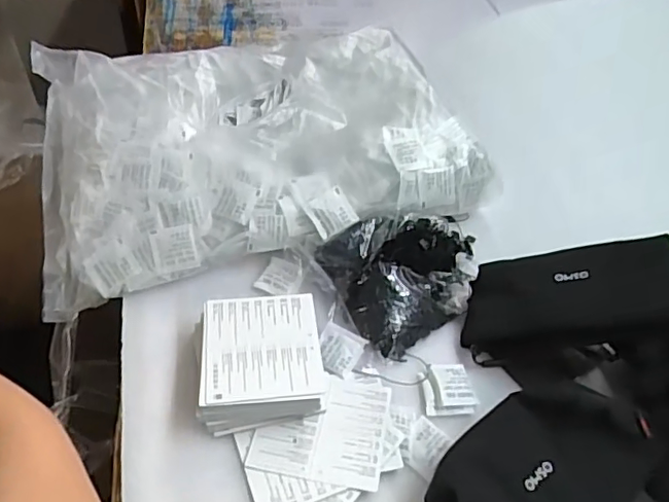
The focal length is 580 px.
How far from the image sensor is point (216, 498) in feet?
1.375

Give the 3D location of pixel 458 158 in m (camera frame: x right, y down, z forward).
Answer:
(0.132, -0.098, 0.614)

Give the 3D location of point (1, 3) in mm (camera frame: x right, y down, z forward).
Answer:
(-1154, -858, 2004)

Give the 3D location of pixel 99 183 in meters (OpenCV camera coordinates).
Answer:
(-0.227, -0.065, 0.559)

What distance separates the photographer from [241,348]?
0.470 m

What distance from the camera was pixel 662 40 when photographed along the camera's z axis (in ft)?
3.300

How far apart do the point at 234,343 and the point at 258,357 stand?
25mm

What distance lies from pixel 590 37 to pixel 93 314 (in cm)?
90.4

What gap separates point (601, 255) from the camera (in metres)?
0.501

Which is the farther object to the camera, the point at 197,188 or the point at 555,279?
the point at 197,188

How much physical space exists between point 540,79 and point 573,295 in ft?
2.225

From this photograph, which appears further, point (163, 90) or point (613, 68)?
point (613, 68)

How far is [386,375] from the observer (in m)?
0.496

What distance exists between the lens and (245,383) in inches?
17.49

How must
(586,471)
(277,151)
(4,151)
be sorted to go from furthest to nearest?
(4,151) > (277,151) > (586,471)

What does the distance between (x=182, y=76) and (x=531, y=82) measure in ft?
2.177

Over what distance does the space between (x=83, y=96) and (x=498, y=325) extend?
51.4 centimetres

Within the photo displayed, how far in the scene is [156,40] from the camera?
3.028 feet

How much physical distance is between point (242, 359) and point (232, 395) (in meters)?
0.037

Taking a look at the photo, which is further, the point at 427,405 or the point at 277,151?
the point at 277,151

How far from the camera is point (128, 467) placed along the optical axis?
16.94 inches

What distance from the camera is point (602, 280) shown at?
1.594ft

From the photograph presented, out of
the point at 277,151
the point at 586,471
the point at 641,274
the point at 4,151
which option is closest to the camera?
the point at 586,471
